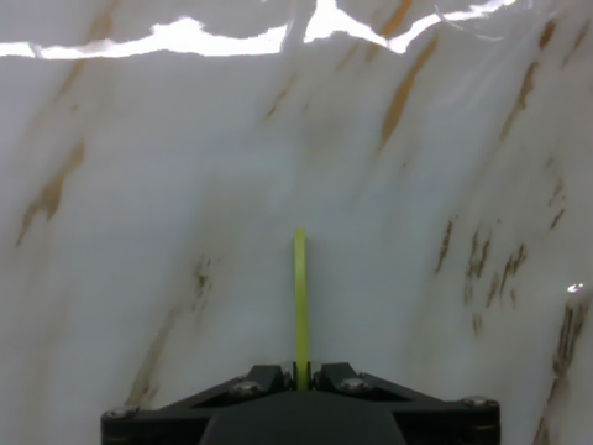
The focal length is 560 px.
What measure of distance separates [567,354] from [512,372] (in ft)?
0.082

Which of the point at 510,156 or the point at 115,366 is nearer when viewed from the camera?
the point at 115,366

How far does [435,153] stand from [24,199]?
0.567 feet

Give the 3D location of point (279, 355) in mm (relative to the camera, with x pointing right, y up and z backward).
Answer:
(-7, -54, -228)

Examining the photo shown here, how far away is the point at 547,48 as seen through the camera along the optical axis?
0.255 metres

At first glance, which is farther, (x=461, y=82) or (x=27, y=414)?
(x=461, y=82)

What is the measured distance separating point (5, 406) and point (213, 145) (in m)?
0.129

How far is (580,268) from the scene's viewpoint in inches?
9.33

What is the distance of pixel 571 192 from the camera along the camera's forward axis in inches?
9.62

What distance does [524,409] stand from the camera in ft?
0.742

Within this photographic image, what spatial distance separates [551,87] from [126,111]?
18.9cm

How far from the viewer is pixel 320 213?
0.235m

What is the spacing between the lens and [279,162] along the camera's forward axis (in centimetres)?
23.8

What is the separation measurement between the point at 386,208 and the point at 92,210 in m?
0.122

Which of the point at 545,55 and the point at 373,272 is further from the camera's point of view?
the point at 545,55

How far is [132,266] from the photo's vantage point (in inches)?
9.02

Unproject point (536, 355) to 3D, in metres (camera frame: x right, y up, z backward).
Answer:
(0.099, -0.055, -0.229)

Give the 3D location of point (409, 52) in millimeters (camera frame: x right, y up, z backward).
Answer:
(51, 76, -249)

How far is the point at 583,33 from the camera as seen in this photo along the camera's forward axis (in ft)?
0.842

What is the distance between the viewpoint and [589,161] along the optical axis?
247 millimetres

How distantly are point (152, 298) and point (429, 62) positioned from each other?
158 millimetres
